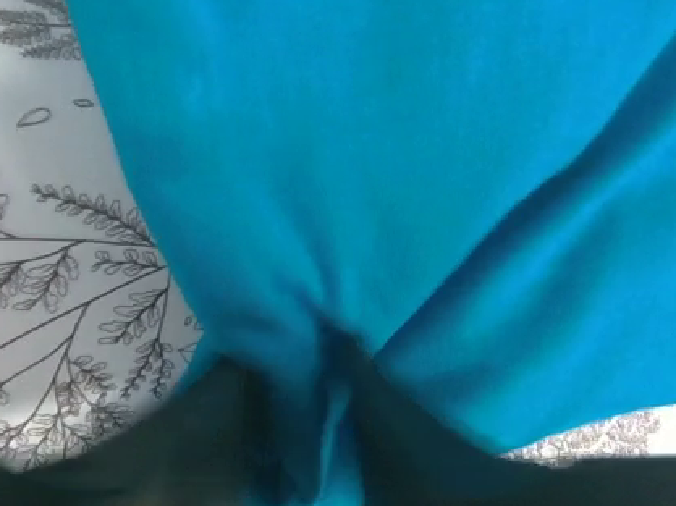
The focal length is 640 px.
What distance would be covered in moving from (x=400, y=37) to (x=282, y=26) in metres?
0.025

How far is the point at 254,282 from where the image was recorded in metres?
0.128

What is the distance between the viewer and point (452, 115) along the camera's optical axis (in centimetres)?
13.8

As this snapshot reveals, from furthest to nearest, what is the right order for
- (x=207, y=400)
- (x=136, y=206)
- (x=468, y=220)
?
(x=468, y=220) > (x=136, y=206) > (x=207, y=400)

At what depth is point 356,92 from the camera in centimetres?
12.9

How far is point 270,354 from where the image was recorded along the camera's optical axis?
0.132 metres

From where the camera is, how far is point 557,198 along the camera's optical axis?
0.156 meters

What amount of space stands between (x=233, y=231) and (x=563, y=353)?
104 mm

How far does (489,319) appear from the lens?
6.37 inches

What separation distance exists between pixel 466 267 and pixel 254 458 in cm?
6.7

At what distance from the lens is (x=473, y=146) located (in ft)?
0.468

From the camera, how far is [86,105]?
0.377ft

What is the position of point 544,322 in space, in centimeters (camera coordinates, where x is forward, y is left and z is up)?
(17.1, -5.5, -1.9)

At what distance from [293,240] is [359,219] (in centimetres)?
1.6

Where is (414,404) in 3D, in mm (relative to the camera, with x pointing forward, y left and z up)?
(99, -12, -24)

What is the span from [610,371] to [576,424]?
21mm

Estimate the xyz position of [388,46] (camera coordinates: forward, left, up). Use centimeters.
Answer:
(12.7, -1.0, 4.1)

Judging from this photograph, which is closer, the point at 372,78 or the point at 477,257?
the point at 372,78

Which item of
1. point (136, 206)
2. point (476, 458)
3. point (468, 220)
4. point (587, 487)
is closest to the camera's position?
point (587, 487)

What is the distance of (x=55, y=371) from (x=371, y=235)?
76 millimetres

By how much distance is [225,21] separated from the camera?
0.371 ft

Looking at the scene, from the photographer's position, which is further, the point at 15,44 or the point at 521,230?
the point at 521,230

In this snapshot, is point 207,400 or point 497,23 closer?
point 207,400
